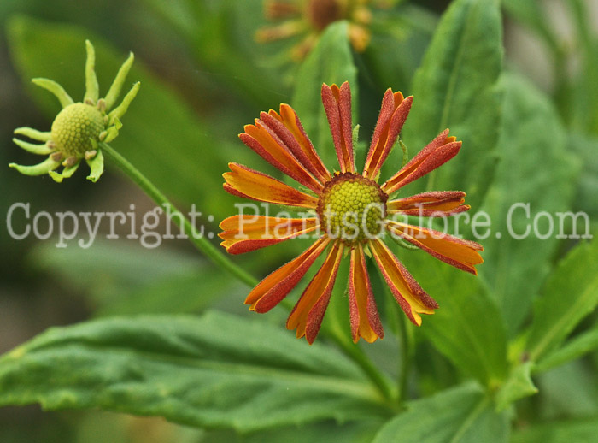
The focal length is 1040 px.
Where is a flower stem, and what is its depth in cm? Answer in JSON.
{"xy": [230, 265], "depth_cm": 20.7}
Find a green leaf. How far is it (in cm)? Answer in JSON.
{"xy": [531, 189], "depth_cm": 27.2}
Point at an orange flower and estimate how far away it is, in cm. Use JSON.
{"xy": [342, 213], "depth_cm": 18.2}
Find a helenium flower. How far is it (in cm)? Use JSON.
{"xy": [79, 126], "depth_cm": 18.9}
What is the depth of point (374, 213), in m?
0.182
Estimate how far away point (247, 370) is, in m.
0.251
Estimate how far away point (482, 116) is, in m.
0.228
